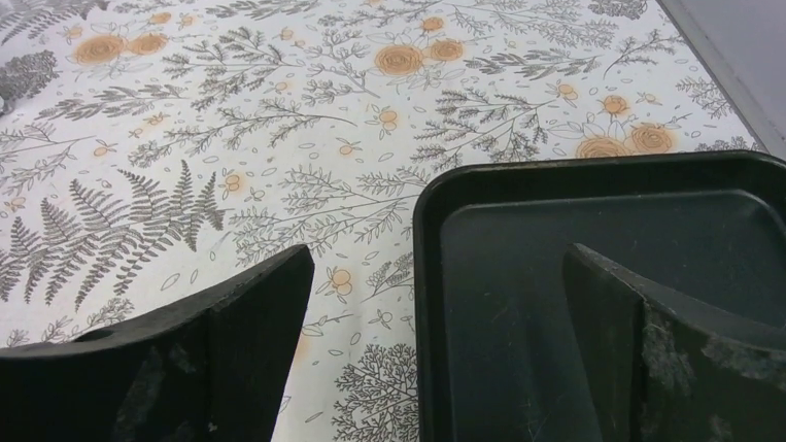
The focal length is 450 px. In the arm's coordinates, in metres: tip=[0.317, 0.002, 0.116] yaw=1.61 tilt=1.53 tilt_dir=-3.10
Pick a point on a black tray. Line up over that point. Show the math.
Black tray: pixel (717, 221)
Going straight down, the gripper lands at: (443, 351)
Error right in the picture ~ 0.170 m
Error up in the picture ~ 0.080 m
Picture right, in the arm's axes = (cos(yaw), sin(yaw)) = (cos(1.61), sin(1.61)) = (-0.039, 0.999)
Picture up, in the arm's axes = (-sin(yaw), cos(yaw)) = (-0.999, -0.039)
Move = error right * picture right + error up * picture up = 0.170 * (-0.039, 0.999) + 0.080 * (-0.999, -0.039) = (-0.087, 0.167) m
Goal = tip + move = (0.317, 0.002) + (-0.087, 0.167) = (0.230, 0.169) m
Distance to move = sqrt((-0.087)**2 + 0.167**2) = 0.188 m
Lined up before the move (within 0.02 m)? 0.188 >= 0.02, so no
